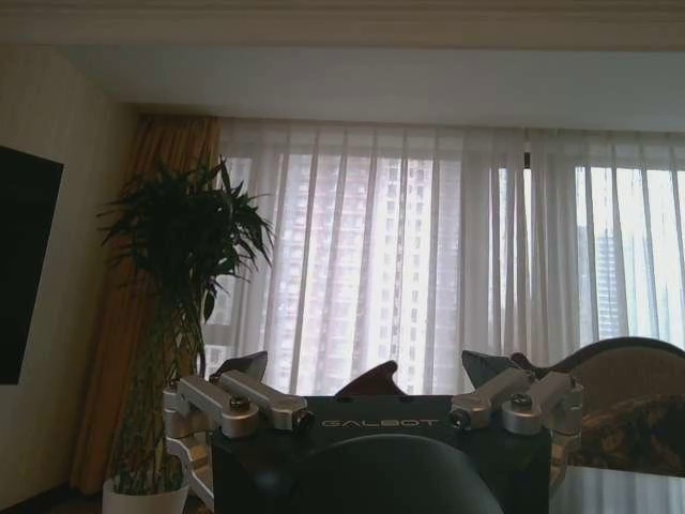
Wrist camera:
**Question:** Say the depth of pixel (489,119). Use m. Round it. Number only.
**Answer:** 2.4

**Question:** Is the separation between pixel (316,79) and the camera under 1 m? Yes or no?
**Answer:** No.

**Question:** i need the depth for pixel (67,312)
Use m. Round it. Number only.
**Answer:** 2.2

